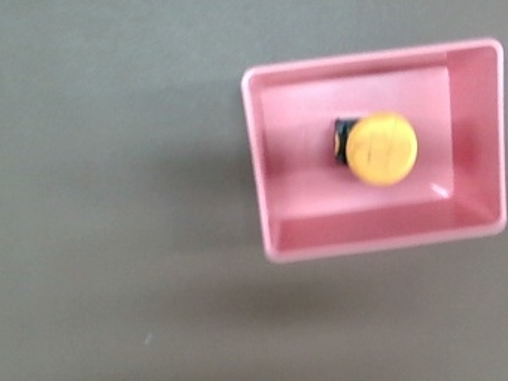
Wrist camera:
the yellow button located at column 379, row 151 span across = 4.0 cm
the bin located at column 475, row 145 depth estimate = 36.2 cm
